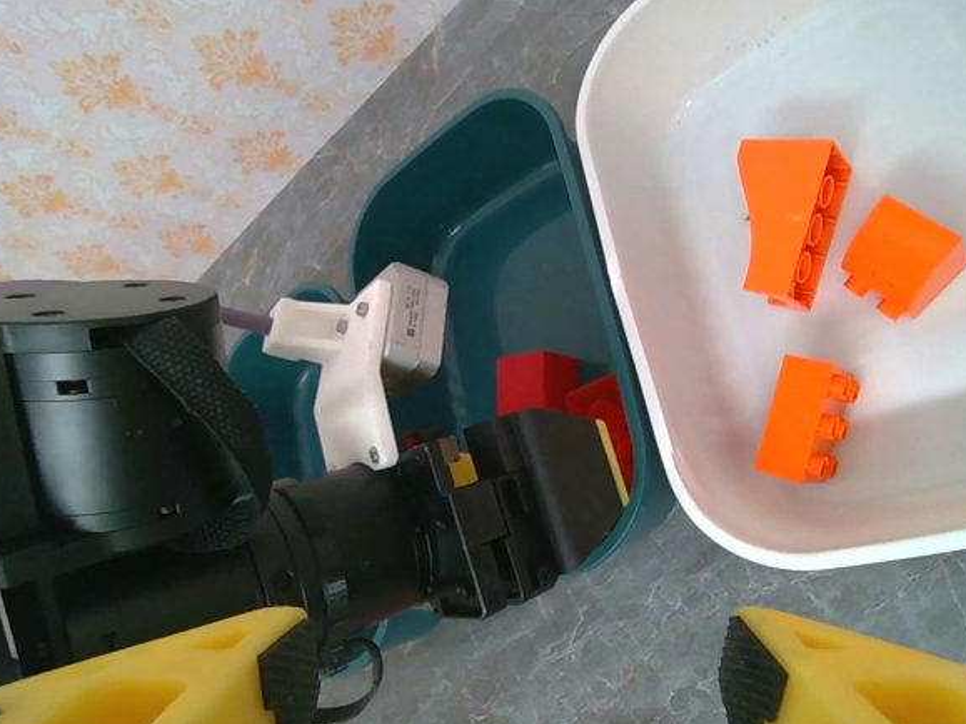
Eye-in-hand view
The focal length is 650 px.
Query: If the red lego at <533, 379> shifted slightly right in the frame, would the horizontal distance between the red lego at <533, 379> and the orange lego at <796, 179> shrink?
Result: yes
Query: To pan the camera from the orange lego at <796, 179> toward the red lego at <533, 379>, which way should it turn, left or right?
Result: left
